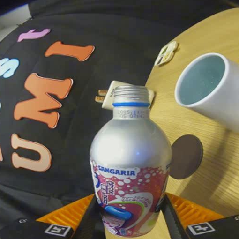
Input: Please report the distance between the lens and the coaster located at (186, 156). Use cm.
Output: Roughly 19.2 centimetres from the viewpoint.
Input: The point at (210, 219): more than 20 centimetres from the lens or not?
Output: No.
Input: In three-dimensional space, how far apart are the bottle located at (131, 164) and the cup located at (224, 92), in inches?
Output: The distance is about 3.1 inches.
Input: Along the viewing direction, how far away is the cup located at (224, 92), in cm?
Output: About 7.9 centimetres from the camera.
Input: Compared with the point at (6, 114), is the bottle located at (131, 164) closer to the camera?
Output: Yes.
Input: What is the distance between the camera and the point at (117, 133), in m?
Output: Somewhere near 0.098 metres.
